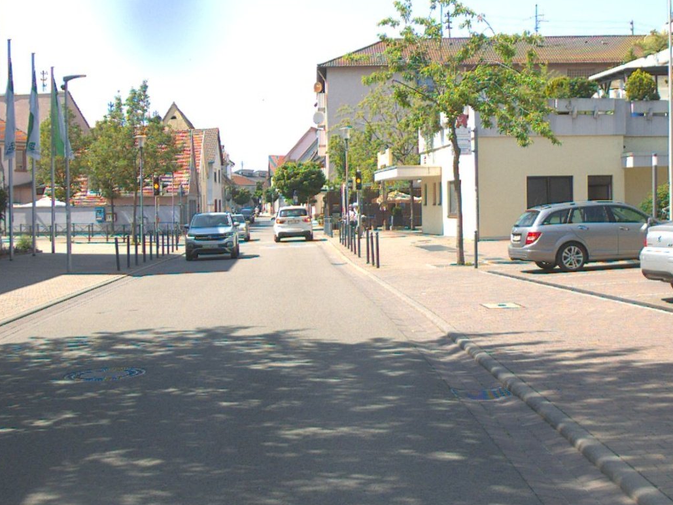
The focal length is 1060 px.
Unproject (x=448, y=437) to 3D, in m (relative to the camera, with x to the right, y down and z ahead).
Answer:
(0.76, 1.18, 7.10)

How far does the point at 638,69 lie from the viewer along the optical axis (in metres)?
42.7

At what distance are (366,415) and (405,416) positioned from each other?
0.93 feet

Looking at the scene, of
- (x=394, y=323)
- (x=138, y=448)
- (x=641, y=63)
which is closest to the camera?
(x=138, y=448)

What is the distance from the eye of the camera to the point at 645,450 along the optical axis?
6443mm

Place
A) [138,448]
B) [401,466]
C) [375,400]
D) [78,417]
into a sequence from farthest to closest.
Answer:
[375,400] > [78,417] > [138,448] > [401,466]

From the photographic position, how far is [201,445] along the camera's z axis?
6.77 meters

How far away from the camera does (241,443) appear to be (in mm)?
6819

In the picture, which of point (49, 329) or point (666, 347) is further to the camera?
point (49, 329)

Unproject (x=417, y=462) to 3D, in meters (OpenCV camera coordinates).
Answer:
(0.49, 1.20, 6.40)

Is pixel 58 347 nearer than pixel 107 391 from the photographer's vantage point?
No

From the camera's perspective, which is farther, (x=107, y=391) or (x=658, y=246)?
(x=658, y=246)

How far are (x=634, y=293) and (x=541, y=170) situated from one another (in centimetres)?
2576

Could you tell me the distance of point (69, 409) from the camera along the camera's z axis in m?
8.15

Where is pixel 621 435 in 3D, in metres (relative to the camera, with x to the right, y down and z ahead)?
(1.83, 1.12, 6.79)

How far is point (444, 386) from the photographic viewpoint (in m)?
9.04

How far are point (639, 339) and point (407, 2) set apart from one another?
62.2 ft

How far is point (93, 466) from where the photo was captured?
628cm

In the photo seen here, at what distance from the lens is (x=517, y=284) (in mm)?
18994

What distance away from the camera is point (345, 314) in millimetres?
14663

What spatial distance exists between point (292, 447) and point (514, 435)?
1.58 meters

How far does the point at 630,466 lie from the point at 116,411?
3759mm

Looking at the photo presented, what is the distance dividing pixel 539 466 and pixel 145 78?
162 ft
